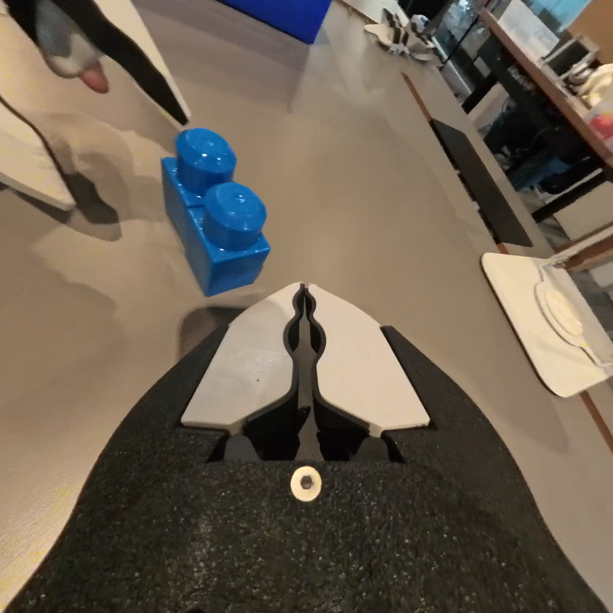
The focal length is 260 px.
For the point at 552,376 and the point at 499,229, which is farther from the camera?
the point at 499,229

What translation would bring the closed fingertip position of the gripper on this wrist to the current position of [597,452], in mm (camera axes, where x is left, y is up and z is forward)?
(-277, -148, 102)

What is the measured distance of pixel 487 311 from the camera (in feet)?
0.87

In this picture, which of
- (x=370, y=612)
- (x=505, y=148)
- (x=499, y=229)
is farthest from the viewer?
(x=505, y=148)

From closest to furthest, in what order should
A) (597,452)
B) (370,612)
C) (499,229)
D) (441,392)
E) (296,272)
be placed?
(370,612)
(441,392)
(296,272)
(597,452)
(499,229)

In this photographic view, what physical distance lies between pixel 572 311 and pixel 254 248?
1.357 ft

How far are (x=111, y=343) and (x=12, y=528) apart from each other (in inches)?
2.64

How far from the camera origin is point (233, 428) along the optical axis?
0.203 feet

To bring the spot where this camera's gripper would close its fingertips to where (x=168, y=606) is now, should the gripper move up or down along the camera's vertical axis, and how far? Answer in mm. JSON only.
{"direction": "down", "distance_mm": 52}

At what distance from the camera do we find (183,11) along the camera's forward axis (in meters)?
0.26

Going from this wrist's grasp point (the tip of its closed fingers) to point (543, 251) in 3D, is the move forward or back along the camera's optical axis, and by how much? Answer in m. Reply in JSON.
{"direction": "forward", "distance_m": 0.262}

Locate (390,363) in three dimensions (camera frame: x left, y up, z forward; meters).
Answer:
(-0.026, -0.018, 0.079)

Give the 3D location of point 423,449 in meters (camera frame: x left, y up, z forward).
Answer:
(-0.026, -0.032, 0.058)

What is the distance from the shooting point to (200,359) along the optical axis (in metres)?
0.08

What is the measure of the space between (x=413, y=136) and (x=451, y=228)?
0.17 m

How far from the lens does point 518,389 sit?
0.23 meters

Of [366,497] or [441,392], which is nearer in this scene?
[366,497]

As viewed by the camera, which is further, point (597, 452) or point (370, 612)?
point (597, 452)

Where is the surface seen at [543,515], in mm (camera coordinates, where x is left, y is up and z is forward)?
(-171, -151, 186)

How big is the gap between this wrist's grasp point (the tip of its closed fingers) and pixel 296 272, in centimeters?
4.3

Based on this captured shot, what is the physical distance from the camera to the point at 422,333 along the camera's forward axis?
0.693 ft

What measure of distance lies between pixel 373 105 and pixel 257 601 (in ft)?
1.53

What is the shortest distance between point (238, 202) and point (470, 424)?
0.11 m

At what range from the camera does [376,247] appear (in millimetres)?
232

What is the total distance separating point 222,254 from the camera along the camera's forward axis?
0.12m

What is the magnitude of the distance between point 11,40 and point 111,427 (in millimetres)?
247

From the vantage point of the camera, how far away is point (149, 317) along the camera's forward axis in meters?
0.13
